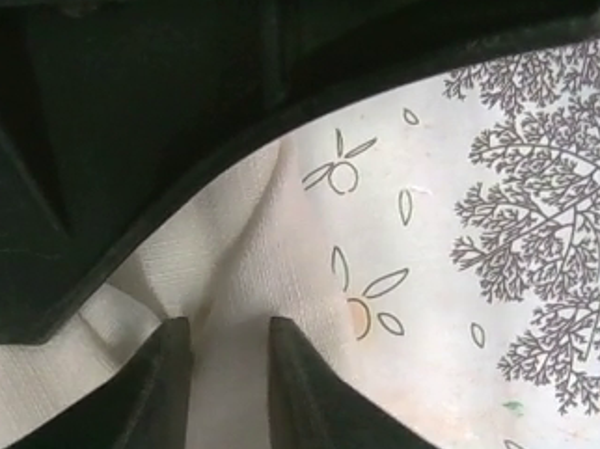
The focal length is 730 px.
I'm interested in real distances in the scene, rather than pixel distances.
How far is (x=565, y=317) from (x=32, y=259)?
115 millimetres

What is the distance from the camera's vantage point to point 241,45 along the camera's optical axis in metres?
0.091

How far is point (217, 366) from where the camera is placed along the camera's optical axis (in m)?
0.162

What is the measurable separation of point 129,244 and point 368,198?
2.52 inches

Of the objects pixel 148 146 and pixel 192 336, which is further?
pixel 192 336

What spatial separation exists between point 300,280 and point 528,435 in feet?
0.204

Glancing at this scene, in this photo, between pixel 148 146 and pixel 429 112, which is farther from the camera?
pixel 429 112

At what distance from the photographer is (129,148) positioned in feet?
0.337

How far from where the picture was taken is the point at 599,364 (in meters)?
0.168

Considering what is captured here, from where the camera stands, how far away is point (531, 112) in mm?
164

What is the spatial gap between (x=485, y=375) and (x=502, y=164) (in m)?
0.047

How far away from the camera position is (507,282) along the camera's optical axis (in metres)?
0.166

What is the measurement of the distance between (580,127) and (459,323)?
0.163 feet

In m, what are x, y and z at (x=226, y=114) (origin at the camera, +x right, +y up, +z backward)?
(-0.010, 0.015, -0.098)

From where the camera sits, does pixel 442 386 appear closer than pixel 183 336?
No

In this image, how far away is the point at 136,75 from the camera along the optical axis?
0.095 metres

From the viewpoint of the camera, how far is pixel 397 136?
16.3cm

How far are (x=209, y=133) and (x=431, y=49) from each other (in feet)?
0.109

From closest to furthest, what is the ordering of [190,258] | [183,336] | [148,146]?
1. [148,146]
2. [183,336]
3. [190,258]

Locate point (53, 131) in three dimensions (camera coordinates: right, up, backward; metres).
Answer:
(-0.035, 0.013, -0.102)

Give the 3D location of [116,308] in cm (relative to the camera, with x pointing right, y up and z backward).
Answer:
(-4.1, -1.9, -16.0)

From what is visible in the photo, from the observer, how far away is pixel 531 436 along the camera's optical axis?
0.553ft

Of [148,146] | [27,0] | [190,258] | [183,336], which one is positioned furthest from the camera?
[190,258]
